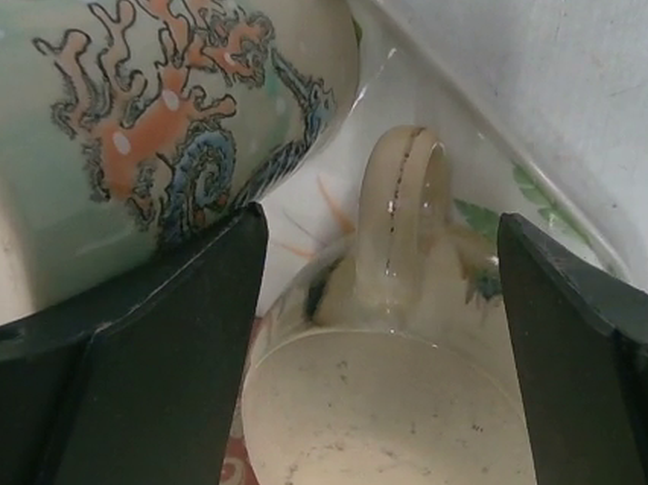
left or right the teal floral mug seen at x=119, y=87: Left
the teal floral mug seen at x=119, y=87 distance from viewpoint: 103 millimetres
